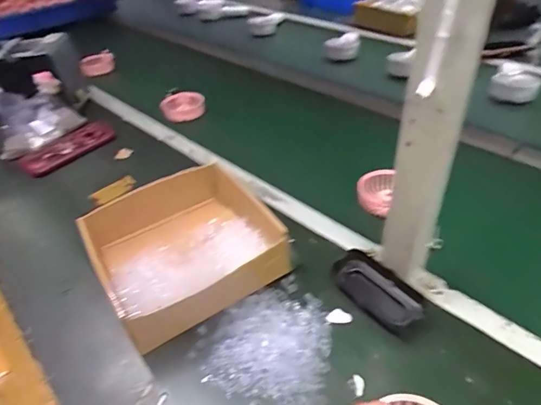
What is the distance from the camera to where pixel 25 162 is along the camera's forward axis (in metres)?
0.796

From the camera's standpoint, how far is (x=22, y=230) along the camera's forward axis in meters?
0.711

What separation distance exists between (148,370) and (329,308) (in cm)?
20.9

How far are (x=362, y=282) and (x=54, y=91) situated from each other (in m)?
0.745

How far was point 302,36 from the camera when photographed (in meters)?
1.374

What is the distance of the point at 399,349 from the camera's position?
423mm

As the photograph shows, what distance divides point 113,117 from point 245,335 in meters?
0.608

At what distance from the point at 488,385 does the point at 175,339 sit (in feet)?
1.048

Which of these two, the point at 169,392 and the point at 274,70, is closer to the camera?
the point at 169,392

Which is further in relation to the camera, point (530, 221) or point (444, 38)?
point (530, 221)

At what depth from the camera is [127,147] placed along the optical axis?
764mm

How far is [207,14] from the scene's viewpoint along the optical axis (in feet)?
4.874

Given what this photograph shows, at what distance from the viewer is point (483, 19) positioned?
0.321m

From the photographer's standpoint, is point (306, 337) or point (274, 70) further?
point (274, 70)

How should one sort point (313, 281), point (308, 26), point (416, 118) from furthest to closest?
1. point (308, 26)
2. point (313, 281)
3. point (416, 118)

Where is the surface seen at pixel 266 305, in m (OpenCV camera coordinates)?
(-0.005, 0.118, 0.469)

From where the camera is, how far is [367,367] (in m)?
0.415

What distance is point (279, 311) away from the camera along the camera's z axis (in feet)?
1.507

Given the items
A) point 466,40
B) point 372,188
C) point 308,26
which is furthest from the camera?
point 308,26

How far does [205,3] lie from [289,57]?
39.1 centimetres

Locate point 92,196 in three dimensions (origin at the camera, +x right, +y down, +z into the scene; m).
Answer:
(-0.287, -0.010, 0.661)

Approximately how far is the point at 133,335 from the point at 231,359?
10.5 centimetres

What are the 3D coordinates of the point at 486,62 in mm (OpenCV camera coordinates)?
(511, -331, 966)
